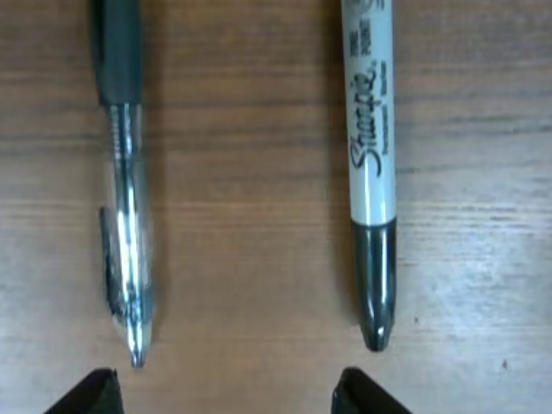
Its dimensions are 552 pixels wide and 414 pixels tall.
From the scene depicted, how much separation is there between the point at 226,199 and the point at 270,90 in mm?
33

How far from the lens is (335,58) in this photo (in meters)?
0.12

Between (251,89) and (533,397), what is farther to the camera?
(533,397)

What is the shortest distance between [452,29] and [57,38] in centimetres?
9.8

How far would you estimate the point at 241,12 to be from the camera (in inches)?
4.53

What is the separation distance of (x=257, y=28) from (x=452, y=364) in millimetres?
138

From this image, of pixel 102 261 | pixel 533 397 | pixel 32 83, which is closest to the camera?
pixel 32 83

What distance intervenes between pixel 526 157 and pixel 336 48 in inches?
2.58

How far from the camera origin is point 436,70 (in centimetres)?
12.8

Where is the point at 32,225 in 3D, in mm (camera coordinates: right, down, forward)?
(-72, 5, 133)

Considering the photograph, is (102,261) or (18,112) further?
(102,261)

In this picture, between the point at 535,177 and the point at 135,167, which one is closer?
the point at 135,167

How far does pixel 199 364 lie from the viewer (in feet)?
0.54

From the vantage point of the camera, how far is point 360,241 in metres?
0.14

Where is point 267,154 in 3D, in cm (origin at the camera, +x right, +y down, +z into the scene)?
(-0.3, -1.5, 13.2)

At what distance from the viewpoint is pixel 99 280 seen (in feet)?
0.47

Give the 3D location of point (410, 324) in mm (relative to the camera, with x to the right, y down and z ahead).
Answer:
(47, 41, 166)

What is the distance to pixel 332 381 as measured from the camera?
175 mm

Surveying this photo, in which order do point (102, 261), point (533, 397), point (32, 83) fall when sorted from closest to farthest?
point (32, 83)
point (102, 261)
point (533, 397)

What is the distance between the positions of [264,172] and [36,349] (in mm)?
100

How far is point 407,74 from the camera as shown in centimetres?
12.7

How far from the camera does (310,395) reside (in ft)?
0.58
